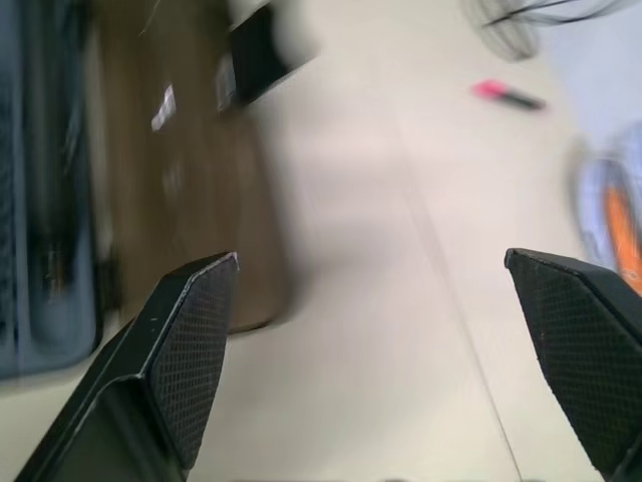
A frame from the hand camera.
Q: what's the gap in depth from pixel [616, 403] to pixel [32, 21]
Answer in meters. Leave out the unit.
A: 0.118
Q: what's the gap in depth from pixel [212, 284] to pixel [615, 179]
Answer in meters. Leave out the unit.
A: 0.331
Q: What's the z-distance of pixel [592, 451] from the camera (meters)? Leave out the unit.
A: 0.070
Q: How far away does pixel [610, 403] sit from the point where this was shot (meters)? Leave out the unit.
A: 0.065
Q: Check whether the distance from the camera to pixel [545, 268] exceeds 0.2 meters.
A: Nope
